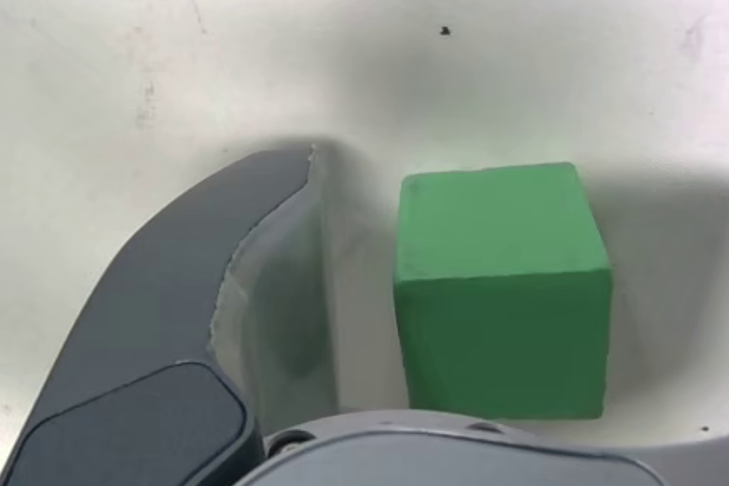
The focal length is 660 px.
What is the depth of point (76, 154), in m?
0.168
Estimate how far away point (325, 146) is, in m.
0.156
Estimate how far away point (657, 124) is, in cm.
14.2
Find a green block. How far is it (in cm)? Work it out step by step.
Position in the image: (505, 298)
Edge pixels: (395, 291), (611, 291)
Apparent size = 611 − 395 = 216 px
Actual size ≈ 3.7 cm
Distance = focal length × actual size / apparent size = 660 × 3.7 / 216 = 11.3 cm
